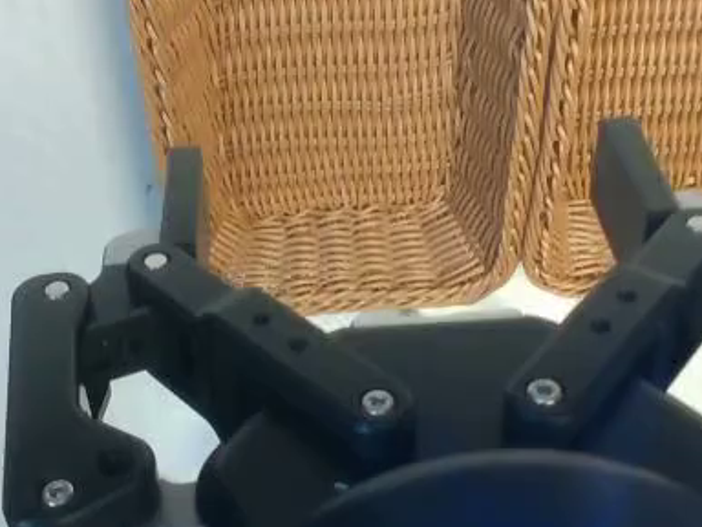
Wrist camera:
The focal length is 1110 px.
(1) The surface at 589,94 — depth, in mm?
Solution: I'd estimate 631 mm.
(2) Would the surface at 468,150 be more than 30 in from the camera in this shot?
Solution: No.
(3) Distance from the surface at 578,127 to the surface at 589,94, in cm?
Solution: About 2.0 cm.
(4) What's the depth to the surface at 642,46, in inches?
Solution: Maybe 24.1 in.
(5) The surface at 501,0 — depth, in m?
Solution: 0.557 m from the camera.
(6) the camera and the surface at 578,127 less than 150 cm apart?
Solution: Yes.
